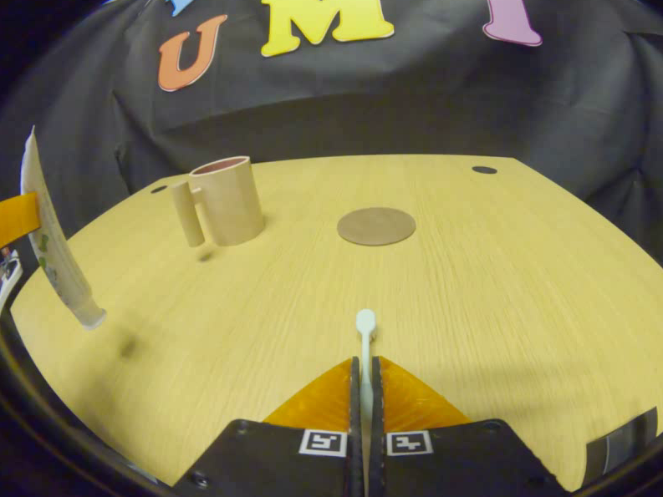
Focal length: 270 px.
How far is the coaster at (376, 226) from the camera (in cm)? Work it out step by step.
Physical span ≈ 9.2 cm
Opposite edges: (337, 226), (415, 226)
Span in pixels = 415 − 337 = 78 px
Depth = focal length × physical span / span in pixels = 270 × 9.2 / 78 = 31.8 cm
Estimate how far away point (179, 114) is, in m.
0.62
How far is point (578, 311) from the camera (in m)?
0.17
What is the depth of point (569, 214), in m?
0.32
